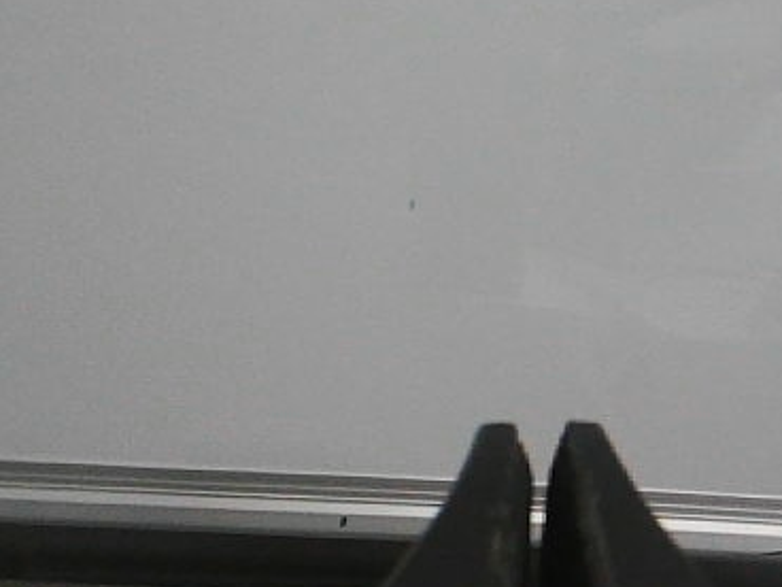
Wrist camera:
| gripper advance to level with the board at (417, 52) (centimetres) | 16 |
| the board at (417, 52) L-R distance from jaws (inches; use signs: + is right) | -1 |
